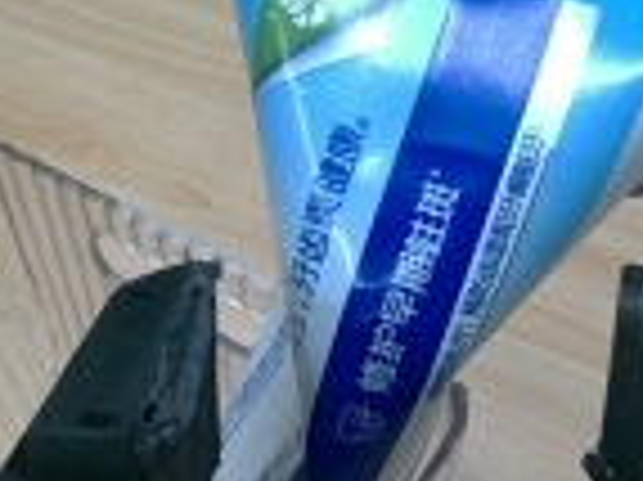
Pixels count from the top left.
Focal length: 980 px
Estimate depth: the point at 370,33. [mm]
85 mm.

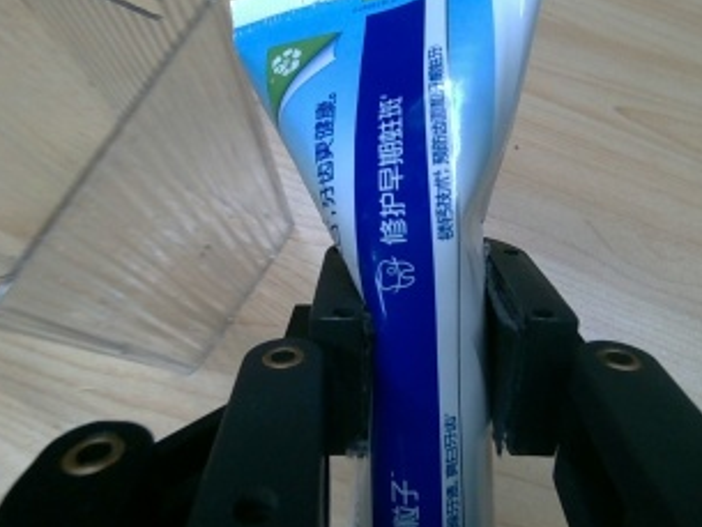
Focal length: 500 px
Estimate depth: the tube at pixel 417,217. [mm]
79 mm.

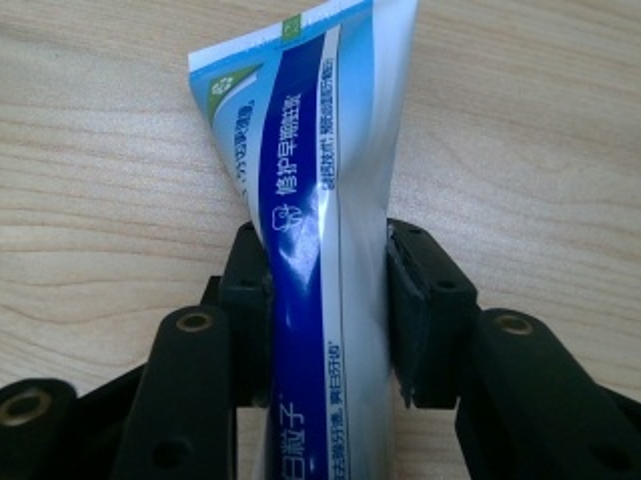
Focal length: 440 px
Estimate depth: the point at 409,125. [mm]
126 mm.

